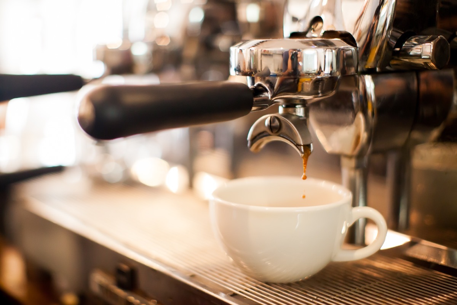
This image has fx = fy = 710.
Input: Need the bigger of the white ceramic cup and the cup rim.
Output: In the comparison of the white ceramic cup and the cup rim, the larger is the white ceramic cup.
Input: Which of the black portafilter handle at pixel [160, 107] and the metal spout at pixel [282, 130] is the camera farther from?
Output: Of the black portafilter handle at pixel [160, 107] and the metal spout at pixel [282, 130], the more distant from the viewpoint is the metal spout.
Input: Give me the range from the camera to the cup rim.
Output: The distance from the camera to the cup rim is 45.2cm.
